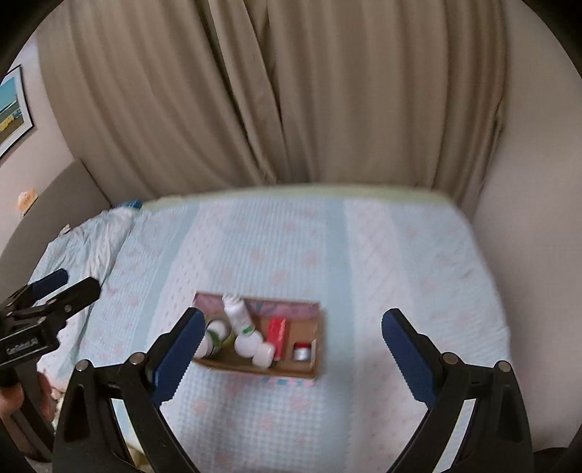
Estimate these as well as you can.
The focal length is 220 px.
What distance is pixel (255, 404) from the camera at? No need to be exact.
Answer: approx. 43 centimeters
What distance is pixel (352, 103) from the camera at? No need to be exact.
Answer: approx. 61 centimeters
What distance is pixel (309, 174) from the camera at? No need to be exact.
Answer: approx. 96 centimeters
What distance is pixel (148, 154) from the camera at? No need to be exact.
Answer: approx. 86 centimeters
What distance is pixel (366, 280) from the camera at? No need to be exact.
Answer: approx. 59 centimeters
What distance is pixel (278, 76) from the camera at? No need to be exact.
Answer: approx. 61 centimeters
